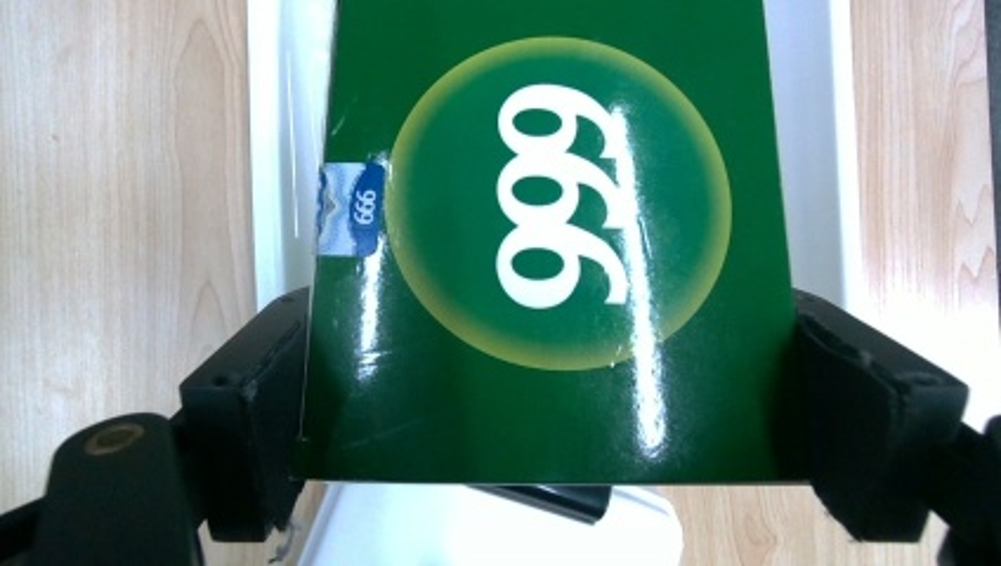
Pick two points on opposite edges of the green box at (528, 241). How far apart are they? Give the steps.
True size ≈ 7.5 cm
Opposite edges: (319, 241), (784, 241)
Size in the image = 784 - 319 = 465 px
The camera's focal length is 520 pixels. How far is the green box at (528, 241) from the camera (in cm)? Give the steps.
Depth = focal length * true size / size in the image = 520 * 7.5 / 465 = 8.4 cm
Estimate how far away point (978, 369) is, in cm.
32.2
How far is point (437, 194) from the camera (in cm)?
8.4
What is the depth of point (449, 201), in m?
0.083
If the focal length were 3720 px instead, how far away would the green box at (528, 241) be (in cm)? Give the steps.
Depth = focal length * true size / size in the image = 3720 * 7.5 / 465 = 60.0 cm
